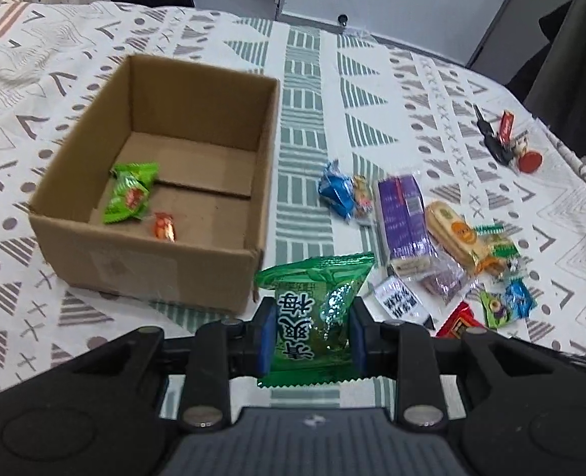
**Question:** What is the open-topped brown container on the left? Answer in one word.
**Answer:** Box

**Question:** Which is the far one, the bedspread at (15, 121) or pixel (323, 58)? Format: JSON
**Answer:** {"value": "pixel (323, 58)"}

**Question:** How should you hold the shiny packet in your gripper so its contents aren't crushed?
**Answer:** Grip it gently, without squeezing hard.

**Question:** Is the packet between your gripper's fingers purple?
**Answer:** No, it's green.

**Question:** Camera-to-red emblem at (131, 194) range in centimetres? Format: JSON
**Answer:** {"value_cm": 31.3}

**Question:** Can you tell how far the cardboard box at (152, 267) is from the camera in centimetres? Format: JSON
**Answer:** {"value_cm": 22.9}

